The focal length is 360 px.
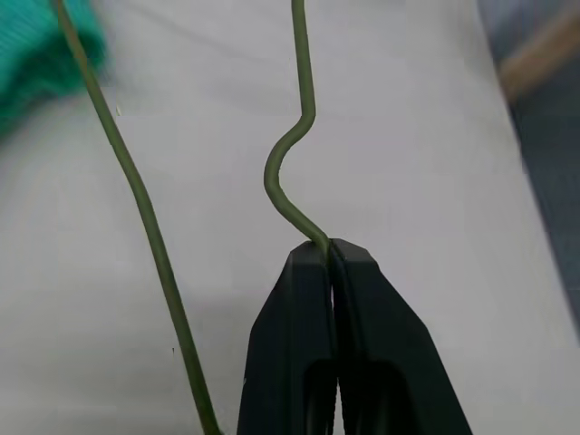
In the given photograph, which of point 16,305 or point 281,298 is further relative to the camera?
point 16,305

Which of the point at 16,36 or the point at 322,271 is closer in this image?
the point at 322,271

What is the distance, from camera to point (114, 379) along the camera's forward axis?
0.119m

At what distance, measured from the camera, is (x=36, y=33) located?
144 millimetres

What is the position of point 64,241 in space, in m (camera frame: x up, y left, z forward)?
(-0.008, 0.082, 0.131)

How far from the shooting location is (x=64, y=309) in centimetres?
12.1

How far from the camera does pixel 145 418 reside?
4.61 inches

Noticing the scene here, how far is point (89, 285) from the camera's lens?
12.8 centimetres

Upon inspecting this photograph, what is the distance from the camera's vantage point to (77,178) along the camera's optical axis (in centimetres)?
14.1

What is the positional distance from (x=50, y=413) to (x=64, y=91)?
124mm

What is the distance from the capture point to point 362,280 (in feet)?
0.240

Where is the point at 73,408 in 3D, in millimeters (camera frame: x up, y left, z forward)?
(-59, 66, 110)

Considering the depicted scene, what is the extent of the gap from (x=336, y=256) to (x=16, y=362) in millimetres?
105

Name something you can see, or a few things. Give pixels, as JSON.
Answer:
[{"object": "thin wire hanger", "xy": [269, 173]}]

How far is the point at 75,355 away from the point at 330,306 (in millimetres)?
96

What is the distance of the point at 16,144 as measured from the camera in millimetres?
137

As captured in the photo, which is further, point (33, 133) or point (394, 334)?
point (33, 133)

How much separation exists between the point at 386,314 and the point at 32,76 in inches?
6.47
